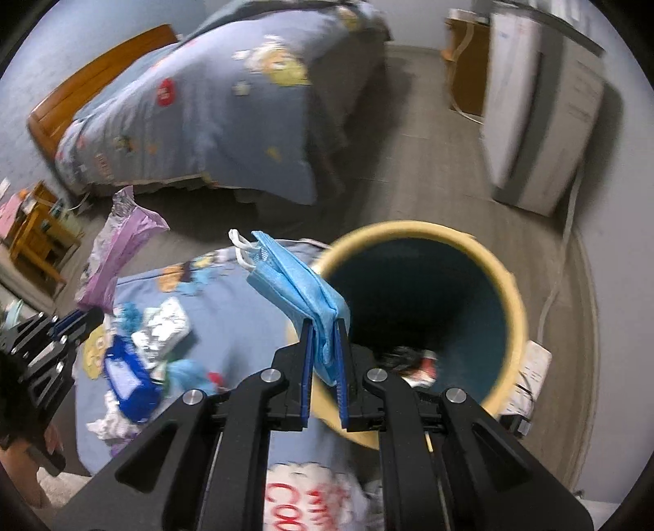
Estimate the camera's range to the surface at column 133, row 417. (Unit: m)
0.209
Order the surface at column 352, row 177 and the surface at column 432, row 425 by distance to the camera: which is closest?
surface at column 432, row 425
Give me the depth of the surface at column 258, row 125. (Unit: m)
0.379
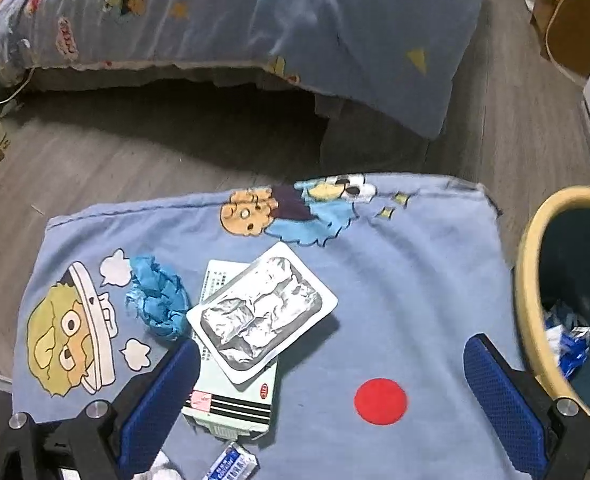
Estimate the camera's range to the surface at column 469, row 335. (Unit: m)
0.218
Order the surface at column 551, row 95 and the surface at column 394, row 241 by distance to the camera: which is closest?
surface at column 394, row 241
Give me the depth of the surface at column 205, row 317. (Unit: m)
0.234
